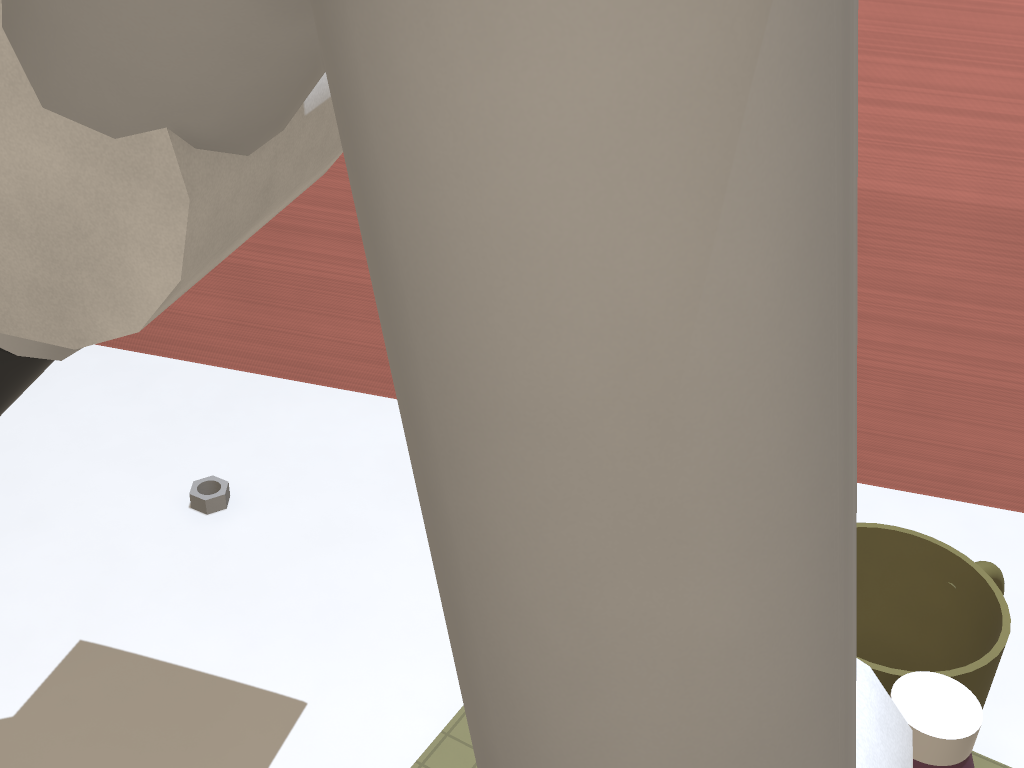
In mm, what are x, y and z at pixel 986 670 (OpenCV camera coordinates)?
(176, 106, 443)

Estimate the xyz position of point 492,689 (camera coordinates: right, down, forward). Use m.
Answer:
(-0.003, 0.055, 0.214)

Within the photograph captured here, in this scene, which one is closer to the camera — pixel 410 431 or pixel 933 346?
pixel 410 431

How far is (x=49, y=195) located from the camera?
296mm

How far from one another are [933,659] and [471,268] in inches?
16.67

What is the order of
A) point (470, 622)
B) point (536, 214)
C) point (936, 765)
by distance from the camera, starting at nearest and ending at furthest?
point (536, 214) < point (470, 622) < point (936, 765)

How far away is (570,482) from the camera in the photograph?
178 mm

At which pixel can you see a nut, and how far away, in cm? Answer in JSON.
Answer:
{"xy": [209, 495], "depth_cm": 64.6}

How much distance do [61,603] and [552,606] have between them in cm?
46.3

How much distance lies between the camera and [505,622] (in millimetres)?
201

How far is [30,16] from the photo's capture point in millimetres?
259

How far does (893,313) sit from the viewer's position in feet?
2.567

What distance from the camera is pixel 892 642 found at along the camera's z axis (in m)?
0.532

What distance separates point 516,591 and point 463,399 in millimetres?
36

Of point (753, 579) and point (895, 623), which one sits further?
point (895, 623)

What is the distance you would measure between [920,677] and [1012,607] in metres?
0.226

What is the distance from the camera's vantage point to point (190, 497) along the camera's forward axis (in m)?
0.647

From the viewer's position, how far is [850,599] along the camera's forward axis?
0.221m
